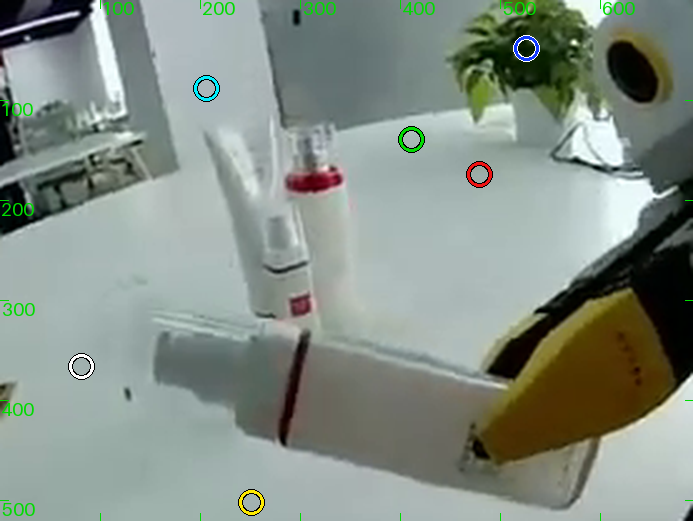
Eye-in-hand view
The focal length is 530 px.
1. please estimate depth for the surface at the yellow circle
265 millimeters
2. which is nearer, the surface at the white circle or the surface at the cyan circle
the surface at the white circle
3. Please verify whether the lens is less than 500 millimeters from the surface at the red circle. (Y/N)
N
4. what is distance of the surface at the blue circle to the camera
988 millimeters
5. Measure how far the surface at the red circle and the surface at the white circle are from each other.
708 millimeters
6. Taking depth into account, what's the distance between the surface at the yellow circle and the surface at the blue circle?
1019 millimeters
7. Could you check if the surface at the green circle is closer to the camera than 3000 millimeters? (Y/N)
Y
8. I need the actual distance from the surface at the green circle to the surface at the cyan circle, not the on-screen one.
1783 millimeters
